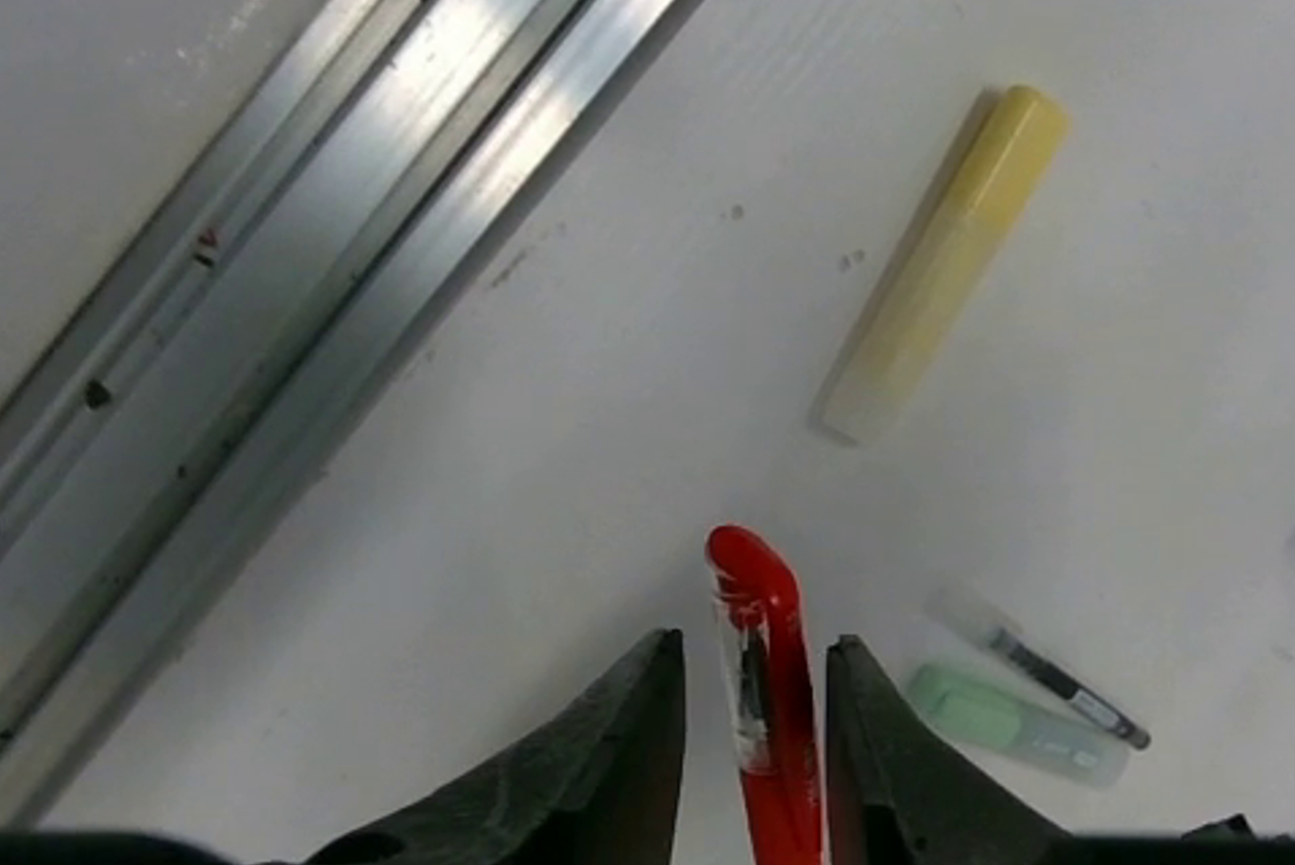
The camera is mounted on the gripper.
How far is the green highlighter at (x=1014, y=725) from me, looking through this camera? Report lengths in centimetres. Approximately 41 centimetres.
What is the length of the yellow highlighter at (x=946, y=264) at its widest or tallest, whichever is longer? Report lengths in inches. About 5 inches, I think.
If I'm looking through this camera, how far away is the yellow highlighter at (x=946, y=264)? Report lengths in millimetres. Its depth is about 328 millimetres.
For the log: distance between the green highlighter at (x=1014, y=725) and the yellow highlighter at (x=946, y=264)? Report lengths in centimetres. Around 18 centimetres, point to point.
